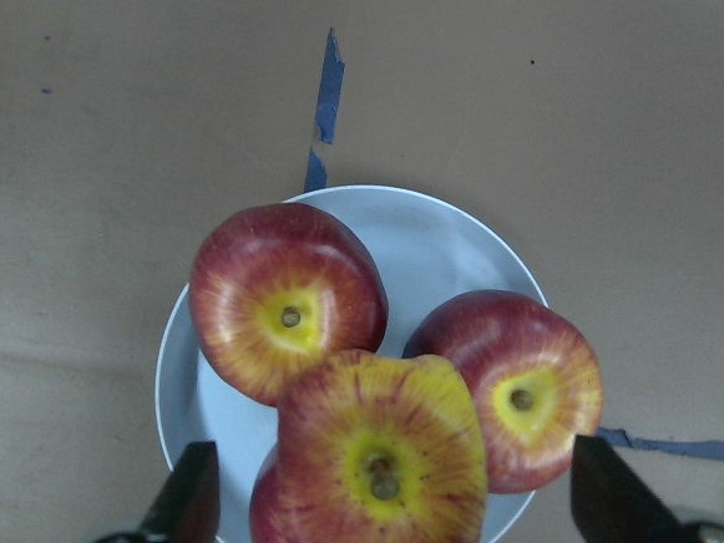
1. Determine how far the end effector tips are from the apple located at 287,293.
0.066 m.
